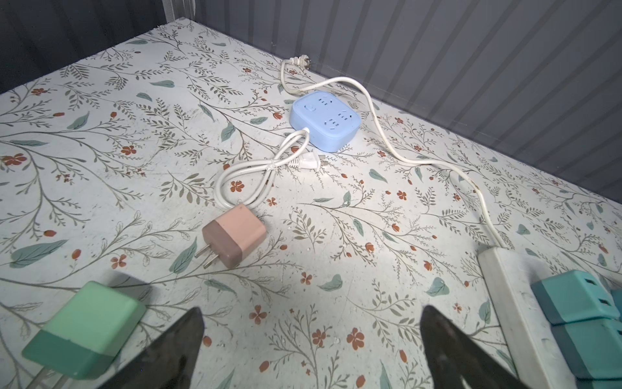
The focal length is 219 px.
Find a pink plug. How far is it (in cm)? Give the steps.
Pixel: (236, 236)
Endpoints: (212, 221), (245, 258)
Size in pixels = sqrt((245 - 212)^2 + (258 - 221)^2) = 50 px
Physical size ≈ 4.5 cm
Depth = focal length * physical size / size in pixels = 219 * 4.5 / 50 = 19.7 cm
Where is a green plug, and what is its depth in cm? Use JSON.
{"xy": [84, 330], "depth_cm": 14.2}
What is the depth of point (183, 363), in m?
0.082
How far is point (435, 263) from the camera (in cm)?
27.6
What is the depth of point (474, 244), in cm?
31.2
